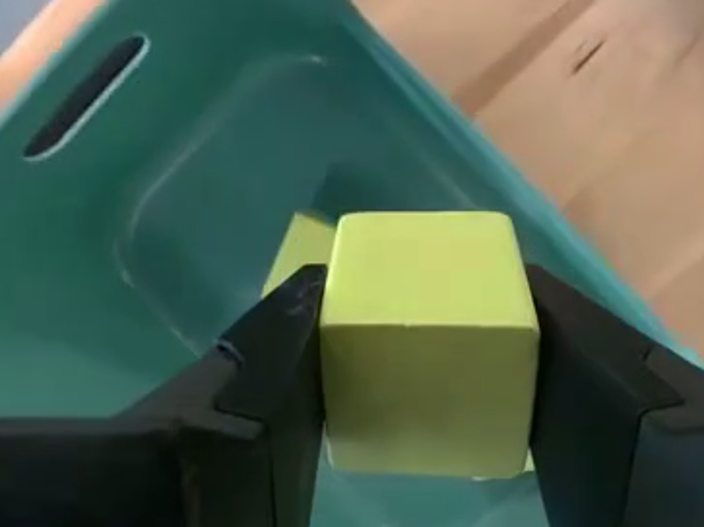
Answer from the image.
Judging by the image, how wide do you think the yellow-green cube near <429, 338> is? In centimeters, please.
2.9 centimeters
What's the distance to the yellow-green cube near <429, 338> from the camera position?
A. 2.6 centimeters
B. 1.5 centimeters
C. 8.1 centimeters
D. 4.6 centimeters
C. 8.1 centimeters
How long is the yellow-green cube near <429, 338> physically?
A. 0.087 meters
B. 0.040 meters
B. 0.040 meters
